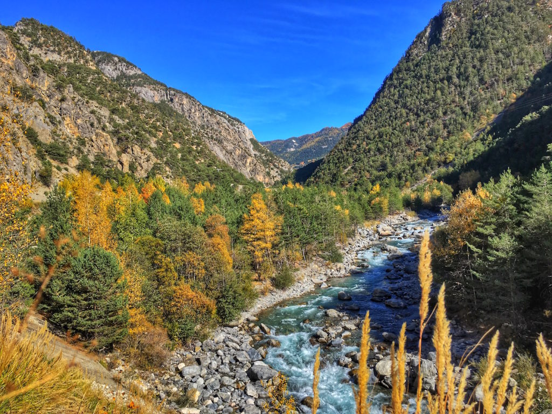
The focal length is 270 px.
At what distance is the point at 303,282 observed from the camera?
35688 millimetres

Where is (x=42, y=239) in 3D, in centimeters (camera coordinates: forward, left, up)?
(1989, 1693, -232)

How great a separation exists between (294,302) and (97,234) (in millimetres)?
20018

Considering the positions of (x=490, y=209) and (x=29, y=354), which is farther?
(x=490, y=209)

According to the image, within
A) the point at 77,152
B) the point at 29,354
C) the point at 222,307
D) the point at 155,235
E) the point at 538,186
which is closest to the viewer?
the point at 29,354

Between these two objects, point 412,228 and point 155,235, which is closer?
point 155,235

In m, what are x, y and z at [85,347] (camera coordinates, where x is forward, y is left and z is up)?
(15.89, 11.03, -8.13)

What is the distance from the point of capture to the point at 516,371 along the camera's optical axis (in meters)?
13.3

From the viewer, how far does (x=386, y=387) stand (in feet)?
49.8

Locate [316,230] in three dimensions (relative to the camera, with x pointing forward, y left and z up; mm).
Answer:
(43562, -6373, -3721)

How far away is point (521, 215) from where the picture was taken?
687 inches

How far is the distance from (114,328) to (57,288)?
4.15 m

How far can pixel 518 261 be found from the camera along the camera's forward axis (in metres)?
16.7

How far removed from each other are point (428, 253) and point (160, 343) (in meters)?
20.4

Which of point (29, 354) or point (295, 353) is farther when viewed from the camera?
point (295, 353)

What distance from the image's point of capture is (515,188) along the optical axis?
19266 millimetres

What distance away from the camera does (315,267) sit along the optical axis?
1594 inches

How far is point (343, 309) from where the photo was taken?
26312mm

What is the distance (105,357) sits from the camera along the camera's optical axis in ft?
55.9

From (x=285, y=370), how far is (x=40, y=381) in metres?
18.2

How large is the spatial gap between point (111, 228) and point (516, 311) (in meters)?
33.5

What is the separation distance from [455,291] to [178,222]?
25.1m

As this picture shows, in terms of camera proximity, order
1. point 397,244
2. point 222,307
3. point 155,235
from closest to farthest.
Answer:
point 222,307
point 155,235
point 397,244
